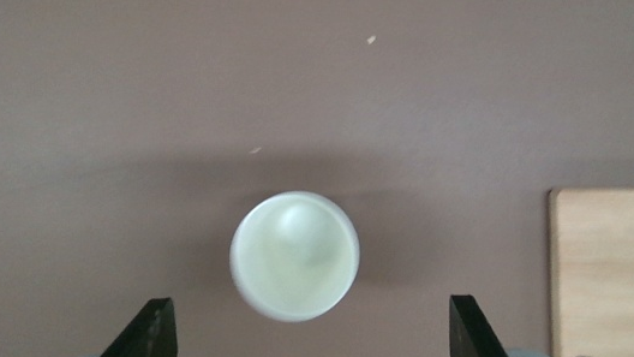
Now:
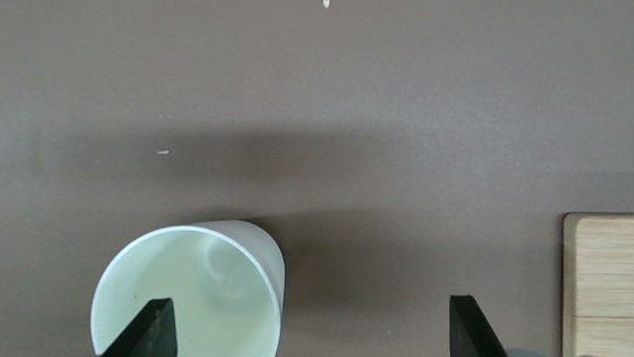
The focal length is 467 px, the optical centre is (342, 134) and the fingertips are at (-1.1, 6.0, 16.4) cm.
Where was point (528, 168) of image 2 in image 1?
[524, 157]
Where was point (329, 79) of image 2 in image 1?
[371, 97]
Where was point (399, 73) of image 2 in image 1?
[423, 91]
